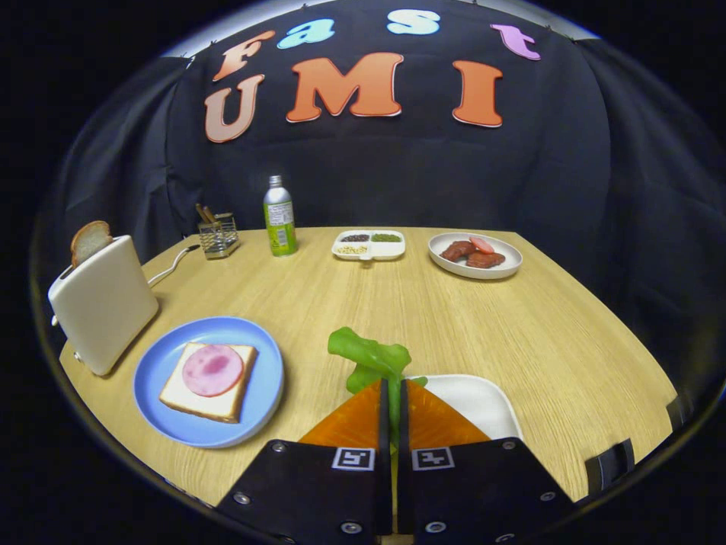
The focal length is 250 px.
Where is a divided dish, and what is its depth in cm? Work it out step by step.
Location: (368, 245)
Edges: (332, 245), (405, 245)
Size in pixels = 405 - 332 = 73 px
Real size: about 16.9 cm
Depth = focal length * real size / size in pixels = 250 * 16.9 / 73 = 57.9 cm
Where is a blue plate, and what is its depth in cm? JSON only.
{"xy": [265, 377], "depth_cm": 21.8}
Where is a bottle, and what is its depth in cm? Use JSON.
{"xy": [279, 217], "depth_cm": 47.9}
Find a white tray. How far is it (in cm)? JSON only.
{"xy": [484, 399], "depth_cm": 20.5}
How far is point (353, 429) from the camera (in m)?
0.087
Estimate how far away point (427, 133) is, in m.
0.610
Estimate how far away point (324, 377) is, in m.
0.235
